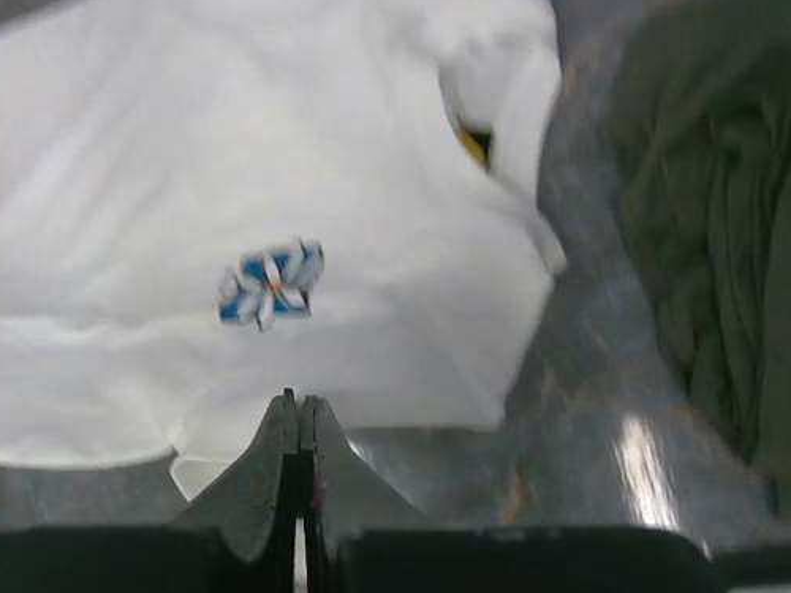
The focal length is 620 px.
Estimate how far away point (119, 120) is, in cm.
55.7
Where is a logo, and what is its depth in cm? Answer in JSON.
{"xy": [269, 285], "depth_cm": 47.2}
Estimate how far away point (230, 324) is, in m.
0.478
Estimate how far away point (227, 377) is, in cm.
45.3
